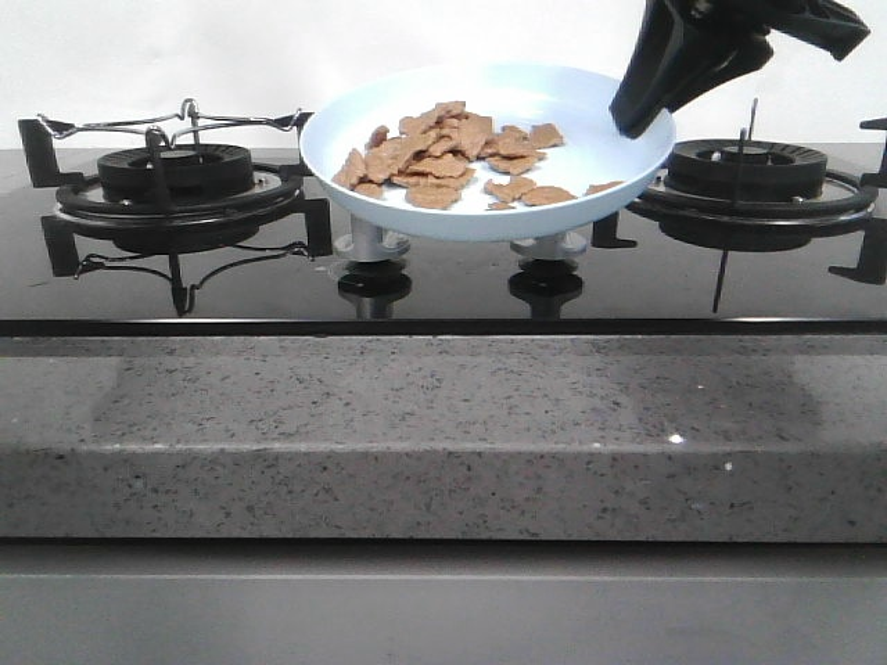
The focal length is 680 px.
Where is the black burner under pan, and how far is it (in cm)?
(221, 168), 49.3 cm
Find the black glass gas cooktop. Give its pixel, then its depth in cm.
(744, 234), 44.8 cm
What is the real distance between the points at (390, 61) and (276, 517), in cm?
62.6
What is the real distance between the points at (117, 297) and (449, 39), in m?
0.52
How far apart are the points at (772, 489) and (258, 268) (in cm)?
70.9
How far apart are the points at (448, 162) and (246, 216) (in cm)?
20.3
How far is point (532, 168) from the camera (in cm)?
33.4
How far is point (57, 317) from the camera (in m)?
0.87
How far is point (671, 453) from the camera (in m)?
0.23
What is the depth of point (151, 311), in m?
0.87
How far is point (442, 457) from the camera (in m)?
0.23
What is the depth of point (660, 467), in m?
0.23
